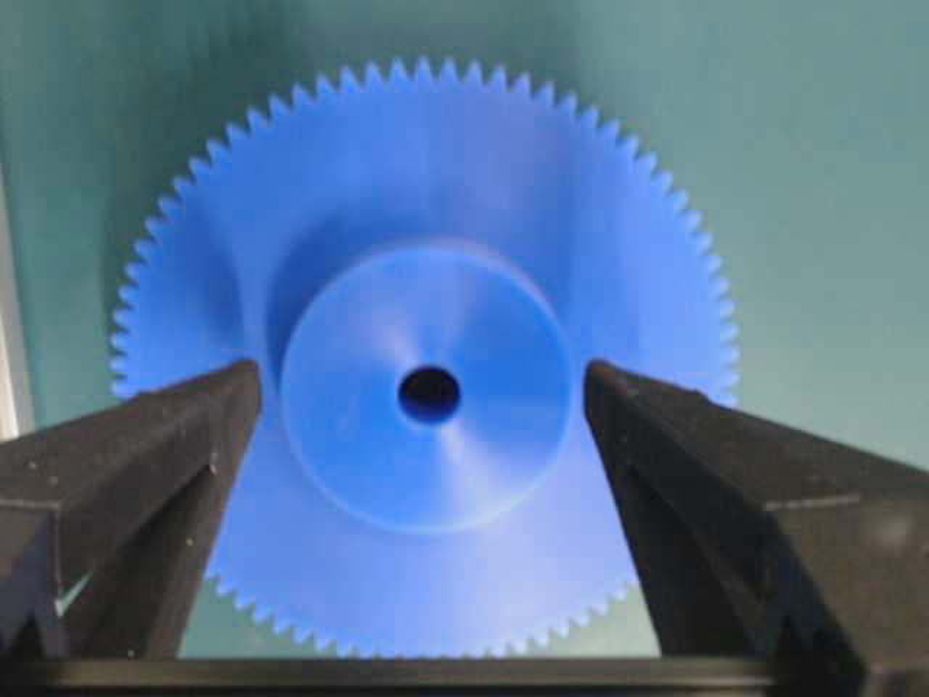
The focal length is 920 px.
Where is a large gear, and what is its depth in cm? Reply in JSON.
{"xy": [424, 243], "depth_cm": 16.4}
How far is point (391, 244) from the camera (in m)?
0.16
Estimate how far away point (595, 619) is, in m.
0.20
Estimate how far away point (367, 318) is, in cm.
16.3
